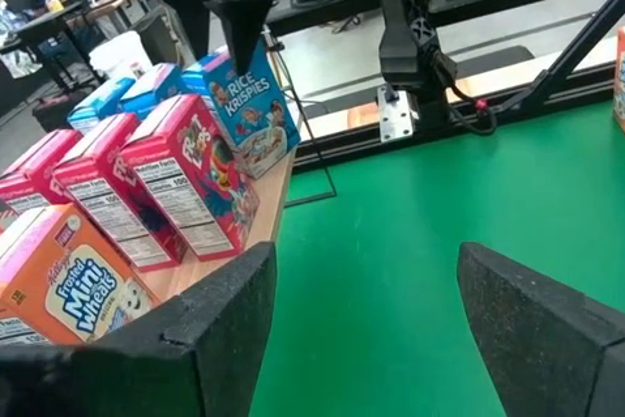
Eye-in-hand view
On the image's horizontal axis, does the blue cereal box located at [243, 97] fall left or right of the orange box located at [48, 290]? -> Right
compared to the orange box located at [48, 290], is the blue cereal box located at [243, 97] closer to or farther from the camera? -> Farther
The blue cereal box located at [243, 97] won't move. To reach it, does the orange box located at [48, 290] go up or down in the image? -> Up
